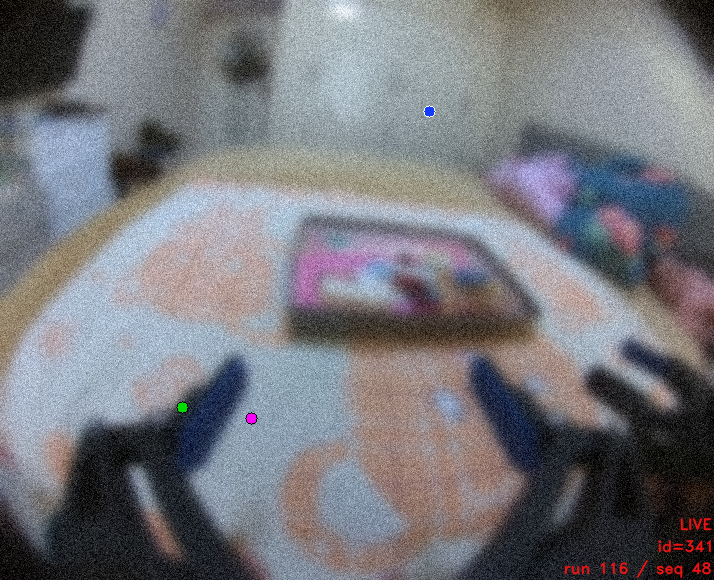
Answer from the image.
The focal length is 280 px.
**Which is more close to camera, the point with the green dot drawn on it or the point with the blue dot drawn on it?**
point with the green dot drawn on it

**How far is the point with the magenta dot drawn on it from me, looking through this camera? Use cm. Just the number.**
17.1

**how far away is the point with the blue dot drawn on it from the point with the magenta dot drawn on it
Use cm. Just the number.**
296.6

